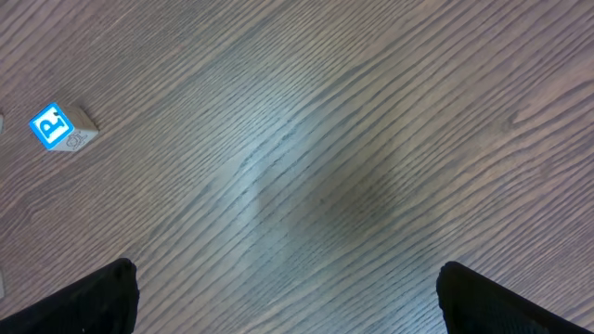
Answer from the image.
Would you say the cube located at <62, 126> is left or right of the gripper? Left!
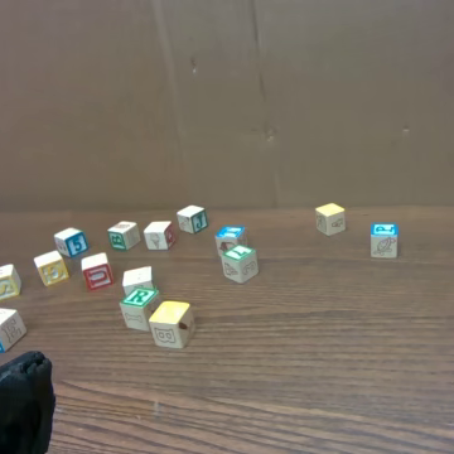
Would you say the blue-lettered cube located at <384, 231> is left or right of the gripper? Right!
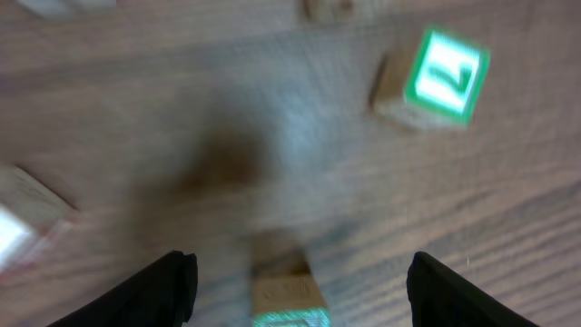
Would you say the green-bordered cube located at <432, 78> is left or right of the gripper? Right!
